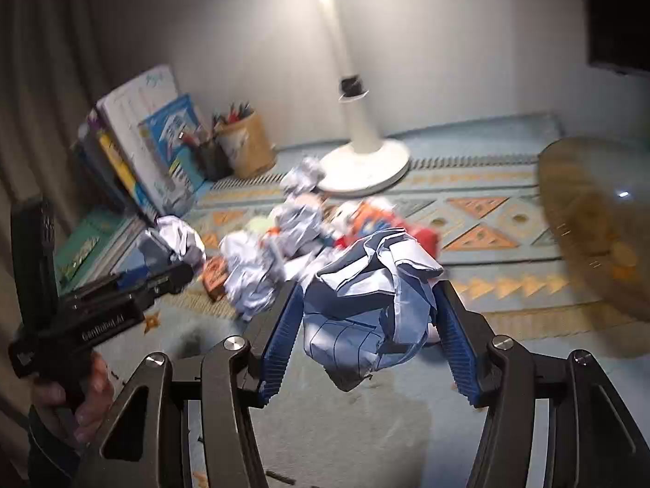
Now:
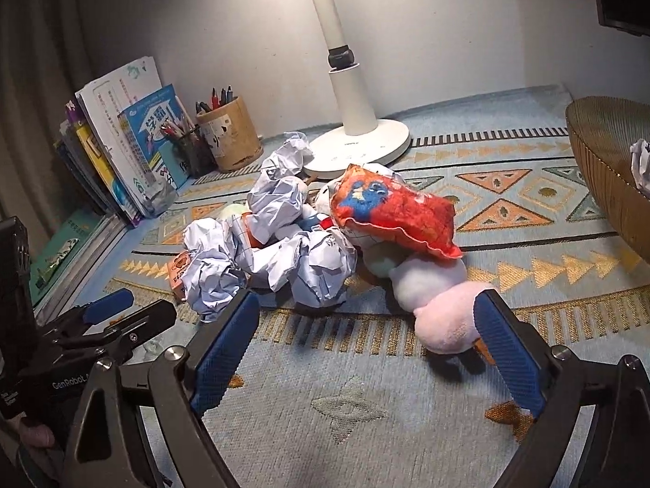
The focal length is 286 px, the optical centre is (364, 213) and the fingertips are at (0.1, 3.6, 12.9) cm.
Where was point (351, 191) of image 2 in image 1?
[364, 224]
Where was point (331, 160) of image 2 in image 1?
[342, 180]
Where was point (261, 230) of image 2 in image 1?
[290, 246]
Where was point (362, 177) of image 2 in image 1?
[372, 214]
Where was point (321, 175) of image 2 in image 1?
[333, 193]
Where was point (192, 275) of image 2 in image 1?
[235, 282]
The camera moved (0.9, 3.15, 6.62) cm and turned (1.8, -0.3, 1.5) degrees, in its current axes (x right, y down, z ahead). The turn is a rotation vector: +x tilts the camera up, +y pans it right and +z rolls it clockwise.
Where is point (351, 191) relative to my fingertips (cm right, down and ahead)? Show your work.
Match in image 1: (364, 224)
Lens distortion: small
Corrected for the turn = (364, 224) rotated by (-1.8, 0.3, -1.5) degrees = (366, 233)
Shift in y = 233 - 191 = 42 px
Pixels from centre = 233 - 213 = 20 px
Depth = (focal length * move down - pixels from centre * move ahead) / shift = (286 * 3.15 - 20 * 6.62) / 42 = (900.9 - 132.4) / 42 = 768.5 / 42 = 18.3 cm
Right of the camera = (x - centre x) * depth / focal length = (351 - 364) * 18.3 / 286 = -0.8 cm
Down from the camera = (y - centre y) * depth / focal length = (191 - 213) * 18.3 / 286 = -1.4 cm
From the fingertips = (right, down, depth) - fingertips = (-0.8, -1.4, 18.3) - (0.1, 3.6, 12.9) = (-0.9, -5.0, 5.4) cm
Would the fingertips close on that exact spot? no
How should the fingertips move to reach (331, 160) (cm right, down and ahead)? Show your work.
Match in image 1: (342, 180)
Lens distortion: small
Corrected for the turn = (342, 180) rotated by (-1.8, 0.3, -1.5) degrees = (343, 190)
Shift in y = 190 - 160 = 30 px
Pixels from centre = 190 - 213 = -23 px
Depth = (focal length * move down - pixels from centre * move ahead) / shift = (286 * 3.15 - (-23) * 6.62) / 30 = (900.9 - (-152.26)) / 30 = 1053.16 / 30 = 35.1 cm
Right of the camera = (x - centre x) * depth / focal length = (331 - 364) * 35.1 / 286 = -4.0 cm
Down from the camera = (y - centre y) * depth / focal length = (160 - 213) * 35.1 / 286 = -6.5 cm
From the fingertips = (right, down, depth) - fingertips = (-4.0, -6.5, 35.1) - (0.1, 3.6, 12.9) = (-4.1, -10.1, 22.2) cm
Would the fingertips close on that exact spot? no
